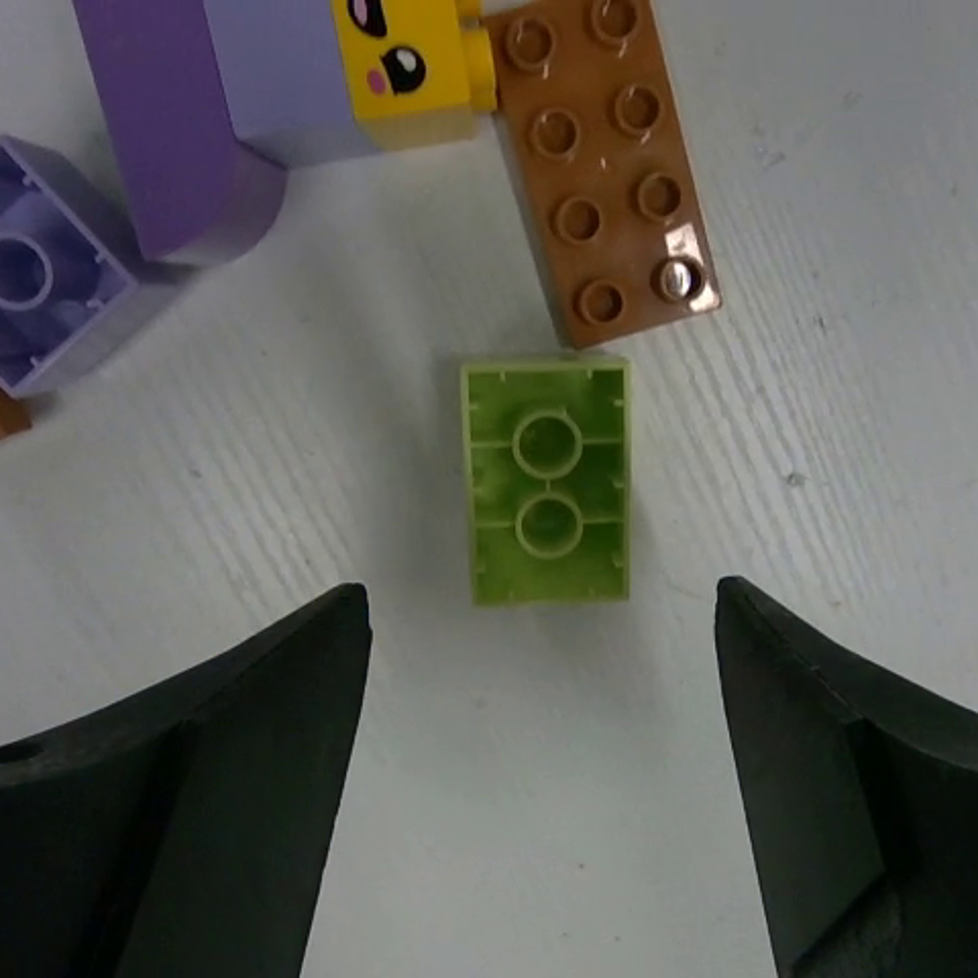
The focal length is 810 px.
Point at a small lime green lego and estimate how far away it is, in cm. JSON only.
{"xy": [547, 422], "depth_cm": 15.4}
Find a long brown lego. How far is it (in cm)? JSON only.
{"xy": [587, 96], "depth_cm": 14.9}
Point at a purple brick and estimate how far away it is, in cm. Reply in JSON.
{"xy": [33, 276], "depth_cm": 14.3}
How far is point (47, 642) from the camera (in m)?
0.178
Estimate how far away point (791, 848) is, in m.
0.099
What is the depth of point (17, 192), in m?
0.138
